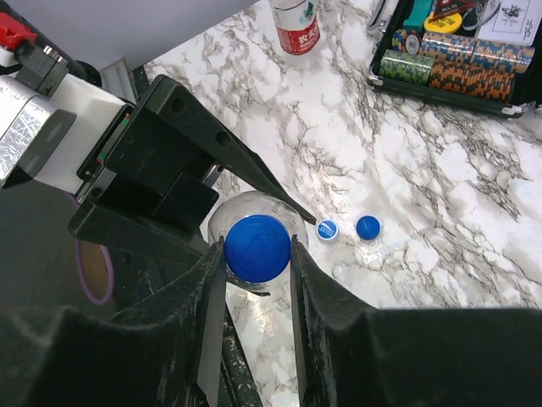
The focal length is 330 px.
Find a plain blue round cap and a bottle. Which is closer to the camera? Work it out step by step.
Plain blue round cap: at (257, 246), depth ≈ 14.2 cm
Bottle: at (294, 16), depth ≈ 43.7 cm
Comparison: 14.2 < 43.7
Closer to the camera: plain blue round cap
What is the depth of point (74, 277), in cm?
52.0
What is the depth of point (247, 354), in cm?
42.4
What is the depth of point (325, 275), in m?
0.102
